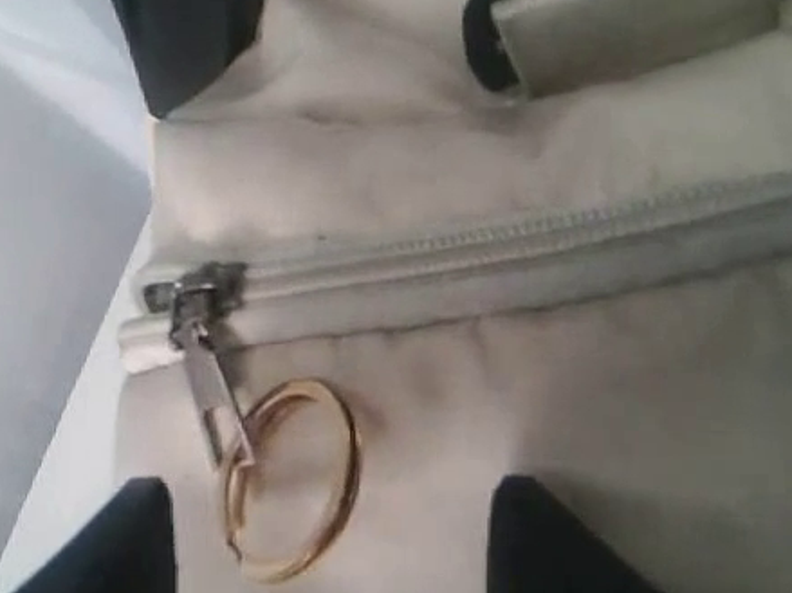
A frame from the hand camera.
**Question:** Tell me the along-axis distance from the gripper's tips to the slider at x=195, y=296. (in cm) Just the number.
**Answer:** 3.5

**Question:** Lining up with the slider at x=195, y=296 — what's the left/right and up/down move for the gripper? (in cm) Just the number. Use signs: + is right and up.
**Answer:** [-2.2, 2.2]

**Question:** How much more must the gripper move forward for its fingers to be level with the top flap zipper at x=554, y=247? (in cm) Just the number.
**Answer:** 1.6

**Question:** Before approaching the top flap zipper at x=554, y=247, how far must I move horizontally and vertically to be lined up? (in cm) Just the number. Count right and up as positive.
**Answer:** [3.1, 3.6]

